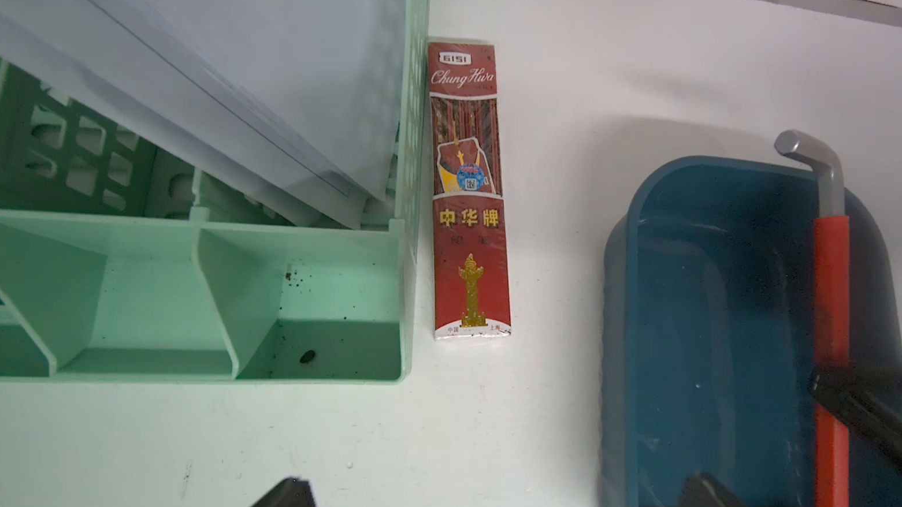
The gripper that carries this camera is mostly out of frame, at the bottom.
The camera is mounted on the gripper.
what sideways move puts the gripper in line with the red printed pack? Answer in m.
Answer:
left 0.019 m
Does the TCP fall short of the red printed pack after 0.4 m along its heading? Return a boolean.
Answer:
false
